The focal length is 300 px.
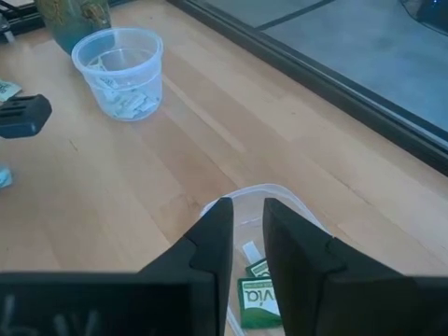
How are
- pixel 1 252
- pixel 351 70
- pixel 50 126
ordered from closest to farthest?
pixel 1 252 → pixel 50 126 → pixel 351 70

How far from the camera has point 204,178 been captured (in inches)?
13.68

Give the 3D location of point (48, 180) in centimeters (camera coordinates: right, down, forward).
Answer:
(-20.3, 1.4, 34.2)

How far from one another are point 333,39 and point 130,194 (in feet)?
7.939

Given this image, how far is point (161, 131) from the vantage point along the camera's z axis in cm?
39.6

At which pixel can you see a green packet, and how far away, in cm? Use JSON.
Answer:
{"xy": [259, 300], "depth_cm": 25.2}

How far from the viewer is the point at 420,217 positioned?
31.5 cm

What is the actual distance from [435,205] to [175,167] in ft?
0.937

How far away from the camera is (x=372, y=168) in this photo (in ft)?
1.173

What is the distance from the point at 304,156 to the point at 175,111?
185mm

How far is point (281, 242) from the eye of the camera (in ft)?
0.280

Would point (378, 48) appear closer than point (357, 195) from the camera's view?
No

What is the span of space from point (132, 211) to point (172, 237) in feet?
0.179

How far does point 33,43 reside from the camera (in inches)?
21.66

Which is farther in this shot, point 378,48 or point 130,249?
point 378,48

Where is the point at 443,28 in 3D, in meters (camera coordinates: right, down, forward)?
(1.807, -1.153, 2.525)

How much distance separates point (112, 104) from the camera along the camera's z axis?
378mm

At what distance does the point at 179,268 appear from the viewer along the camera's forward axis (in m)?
0.060
